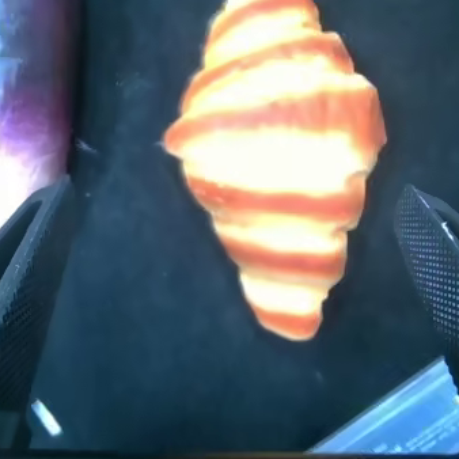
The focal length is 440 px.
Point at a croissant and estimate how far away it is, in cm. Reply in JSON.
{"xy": [276, 137], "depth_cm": 15.3}
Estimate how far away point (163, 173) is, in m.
0.200
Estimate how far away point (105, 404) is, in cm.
21.5
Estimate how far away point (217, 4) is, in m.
0.191
